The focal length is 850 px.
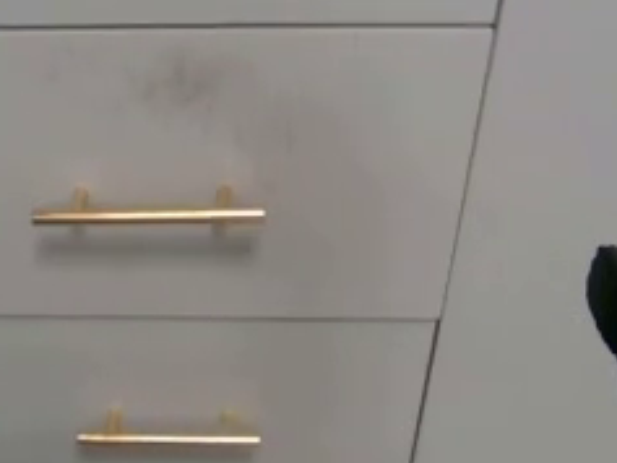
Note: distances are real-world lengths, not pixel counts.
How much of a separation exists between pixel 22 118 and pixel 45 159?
0.110 ft

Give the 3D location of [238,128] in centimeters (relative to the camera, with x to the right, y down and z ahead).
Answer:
(-4.6, -6.6, 55.2)

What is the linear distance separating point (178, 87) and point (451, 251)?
0.752 feet

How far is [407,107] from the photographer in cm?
55.0

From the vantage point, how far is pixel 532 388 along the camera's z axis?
0.72m

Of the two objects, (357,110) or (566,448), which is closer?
(357,110)

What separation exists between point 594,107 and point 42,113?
0.35 m

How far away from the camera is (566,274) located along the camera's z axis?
0.64 metres

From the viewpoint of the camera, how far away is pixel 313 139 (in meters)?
0.56

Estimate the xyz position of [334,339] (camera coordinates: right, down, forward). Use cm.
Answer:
(2.0, 8.6, 67.7)

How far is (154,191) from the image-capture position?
0.58m

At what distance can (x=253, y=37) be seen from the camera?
0.51 metres

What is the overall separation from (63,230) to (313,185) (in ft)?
0.59

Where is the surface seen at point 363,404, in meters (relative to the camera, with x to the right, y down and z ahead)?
(0.046, 0.148, 0.728)

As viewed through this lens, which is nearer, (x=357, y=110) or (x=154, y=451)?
(x=357, y=110)

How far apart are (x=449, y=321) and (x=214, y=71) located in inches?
10.85

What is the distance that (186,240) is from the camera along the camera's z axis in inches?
23.80

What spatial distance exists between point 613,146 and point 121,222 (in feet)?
1.06

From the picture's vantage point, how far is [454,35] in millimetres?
521

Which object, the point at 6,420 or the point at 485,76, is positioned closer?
the point at 485,76

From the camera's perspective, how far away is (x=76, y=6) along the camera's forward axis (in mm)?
495
